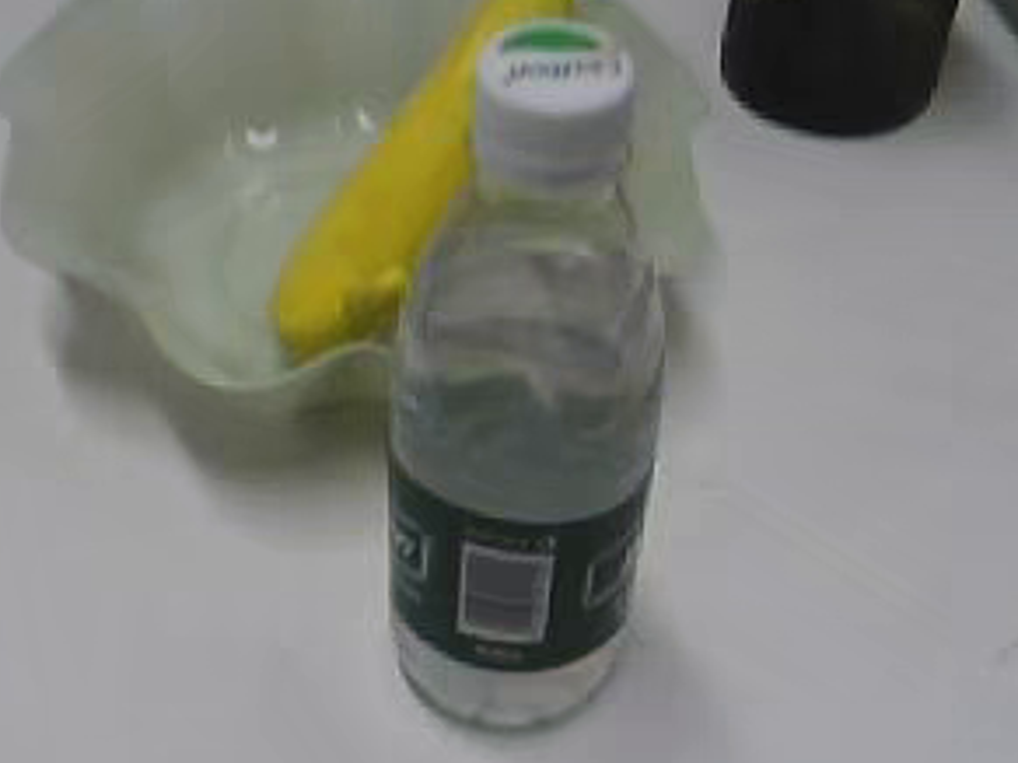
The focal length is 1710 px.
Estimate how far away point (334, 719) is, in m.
0.424
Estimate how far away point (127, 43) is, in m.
0.534
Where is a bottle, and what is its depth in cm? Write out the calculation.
Position in the image: (522, 404)
Edges: (394, 366), (663, 382)
Size in pixels = sqrt((663 - 394)**2 + (382 - 366)**2) = 269 px
Real size ~ 5.6 cm
Distance = focal length * real size / size in pixels = 1710 * 5.6 / 269 = 35.6 cm
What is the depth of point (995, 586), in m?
0.463
